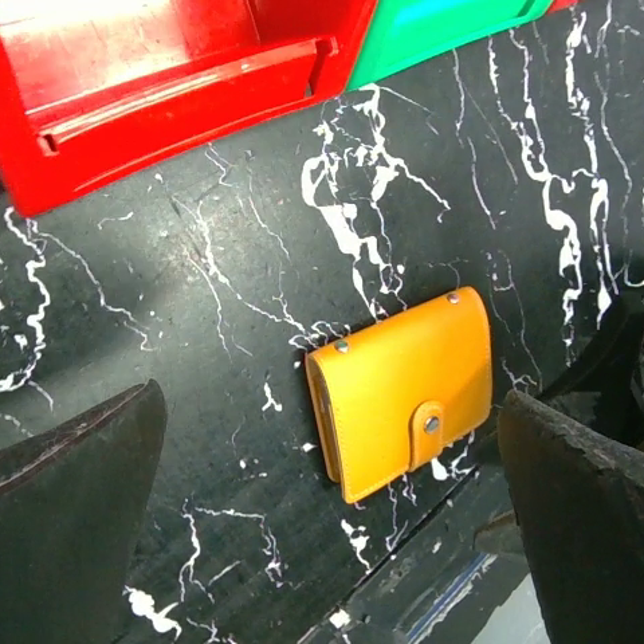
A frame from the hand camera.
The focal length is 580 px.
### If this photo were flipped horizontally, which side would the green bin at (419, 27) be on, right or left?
left

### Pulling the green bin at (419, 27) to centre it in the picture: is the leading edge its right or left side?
left

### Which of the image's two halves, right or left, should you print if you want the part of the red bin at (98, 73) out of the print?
right

